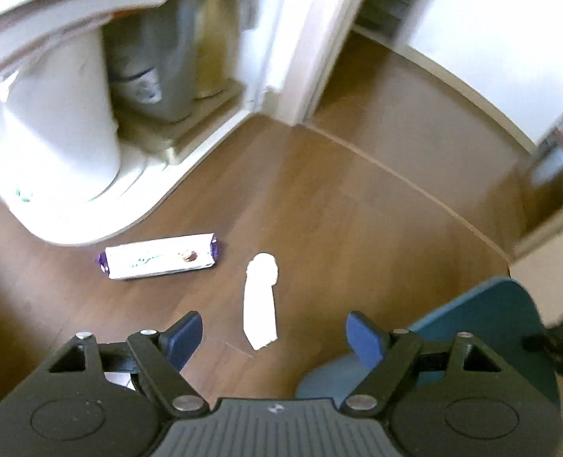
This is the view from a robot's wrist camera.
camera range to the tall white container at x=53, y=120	0.29 m
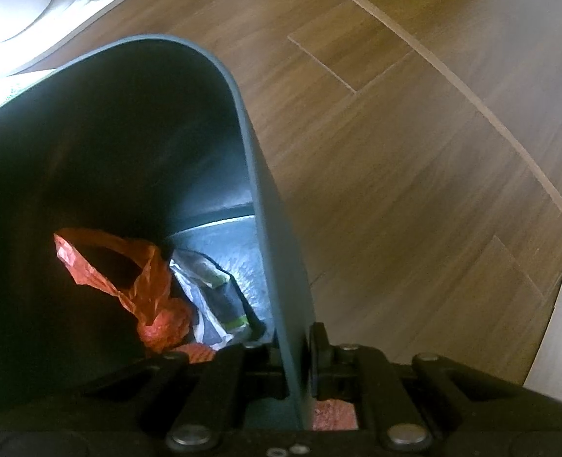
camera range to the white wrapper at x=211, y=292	0.34 m
